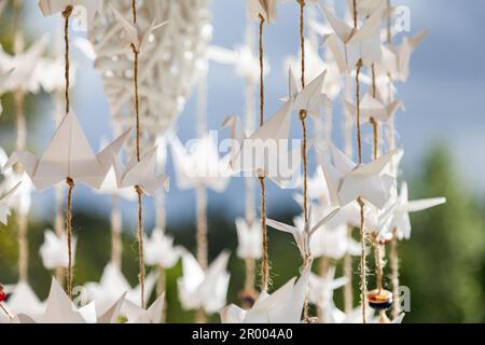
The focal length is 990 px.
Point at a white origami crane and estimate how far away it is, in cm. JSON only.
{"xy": [69, 311], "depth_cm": 91.8}
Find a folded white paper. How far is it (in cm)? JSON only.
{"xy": [274, 304], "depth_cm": 93.9}
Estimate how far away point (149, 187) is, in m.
1.026
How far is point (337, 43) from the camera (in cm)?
103.1
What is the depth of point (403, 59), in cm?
123.7
